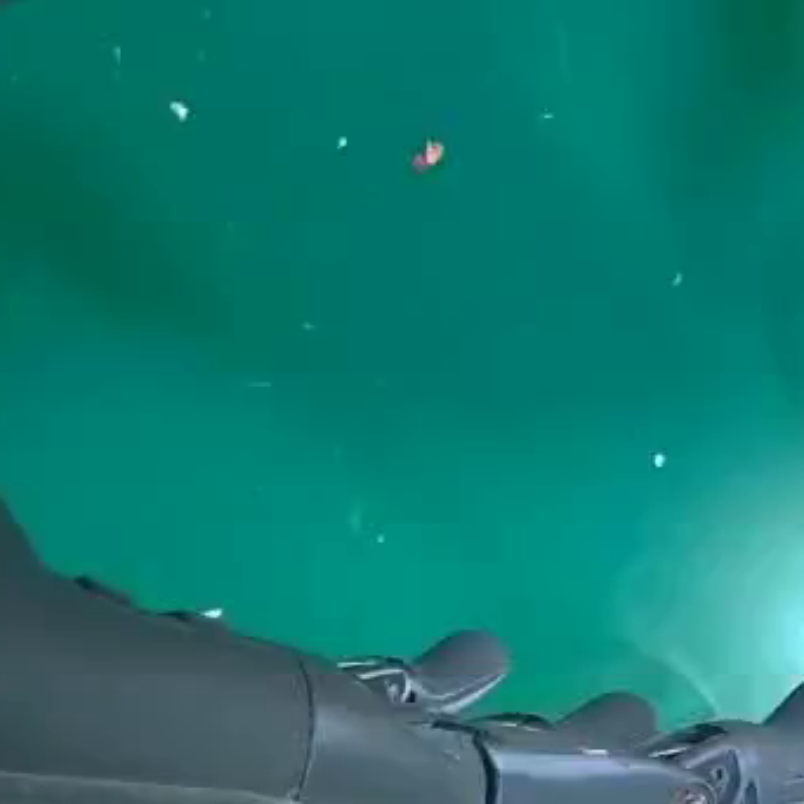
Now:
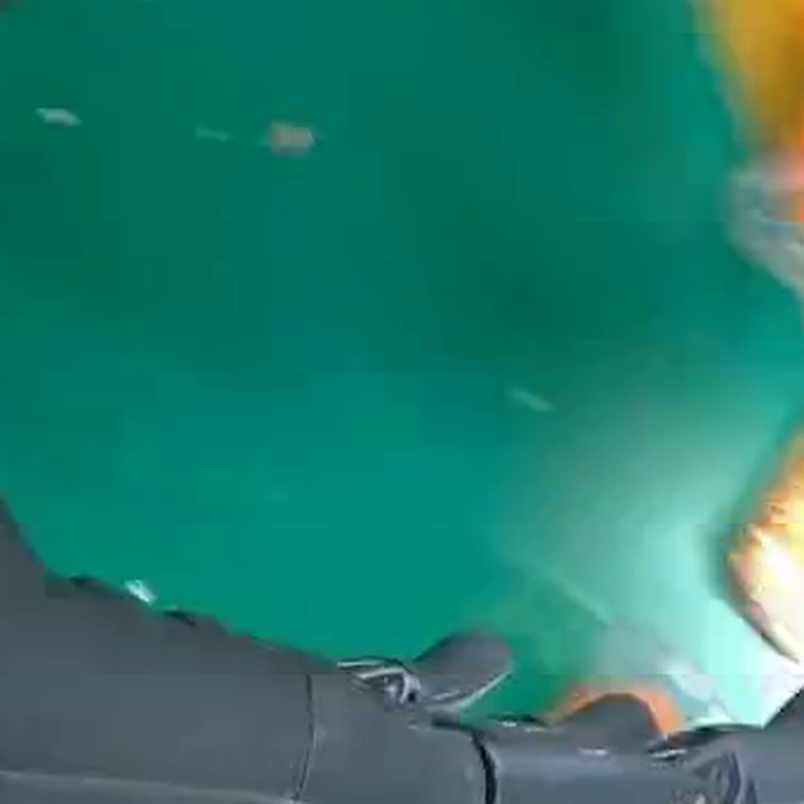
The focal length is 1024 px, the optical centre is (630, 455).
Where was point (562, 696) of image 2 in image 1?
hidden
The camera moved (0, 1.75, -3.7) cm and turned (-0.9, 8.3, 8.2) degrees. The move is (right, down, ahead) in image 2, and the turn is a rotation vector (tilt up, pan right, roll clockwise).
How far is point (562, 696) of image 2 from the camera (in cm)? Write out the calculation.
Same point in image 1: hidden, so can't triangulate
Depth ~ 41.1 cm
